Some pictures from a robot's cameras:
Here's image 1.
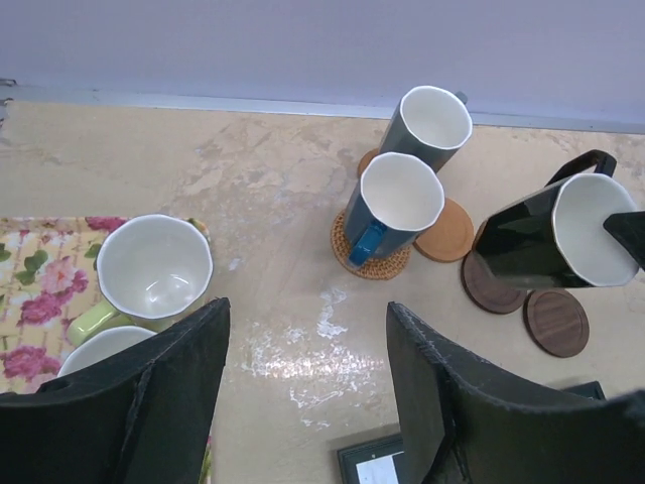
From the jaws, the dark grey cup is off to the right as seen in the photo.
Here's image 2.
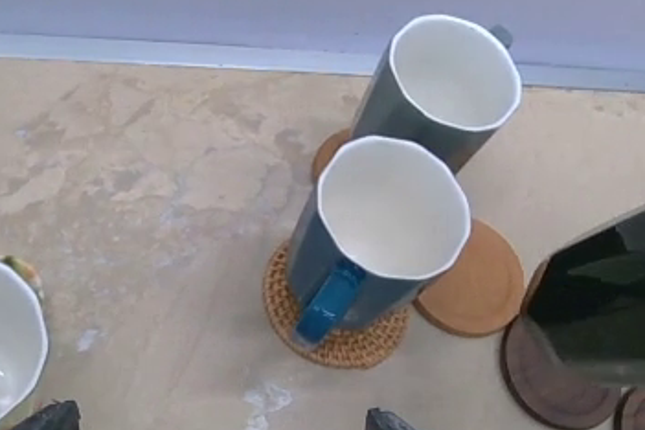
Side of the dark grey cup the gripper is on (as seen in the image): left
